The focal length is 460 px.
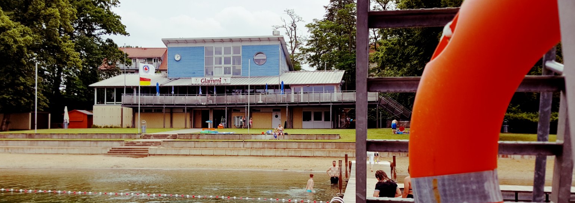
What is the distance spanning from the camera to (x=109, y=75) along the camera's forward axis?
186ft

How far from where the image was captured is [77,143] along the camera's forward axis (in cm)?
3318

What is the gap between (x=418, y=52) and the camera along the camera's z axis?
32.0 metres

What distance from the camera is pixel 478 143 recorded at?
230 cm

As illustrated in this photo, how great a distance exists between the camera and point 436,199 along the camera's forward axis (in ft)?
7.94

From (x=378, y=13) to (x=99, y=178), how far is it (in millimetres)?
23234

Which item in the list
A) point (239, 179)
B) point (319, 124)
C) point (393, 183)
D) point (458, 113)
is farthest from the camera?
point (319, 124)

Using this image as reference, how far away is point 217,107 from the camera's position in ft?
149

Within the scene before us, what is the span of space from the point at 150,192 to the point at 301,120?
91.8 ft

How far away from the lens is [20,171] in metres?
26.5

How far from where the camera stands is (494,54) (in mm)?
2197

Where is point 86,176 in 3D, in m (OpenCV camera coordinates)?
(-10.96, 4.08, 24.43)

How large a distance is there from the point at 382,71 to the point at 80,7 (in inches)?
1395

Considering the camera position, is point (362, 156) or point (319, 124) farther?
point (319, 124)

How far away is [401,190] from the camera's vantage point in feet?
50.5

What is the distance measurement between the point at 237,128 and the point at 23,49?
21068mm

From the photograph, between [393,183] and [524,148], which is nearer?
[524,148]

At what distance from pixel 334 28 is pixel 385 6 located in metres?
8.78

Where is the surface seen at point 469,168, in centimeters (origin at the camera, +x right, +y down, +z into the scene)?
(91, 34, 233)

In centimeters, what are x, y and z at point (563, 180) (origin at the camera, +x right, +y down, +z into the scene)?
(192, 56, 324)

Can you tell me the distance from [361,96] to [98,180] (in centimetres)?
2234

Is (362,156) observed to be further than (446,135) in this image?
Yes

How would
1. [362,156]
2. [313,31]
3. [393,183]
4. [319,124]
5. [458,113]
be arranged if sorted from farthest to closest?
[313,31] > [319,124] > [393,183] > [362,156] > [458,113]
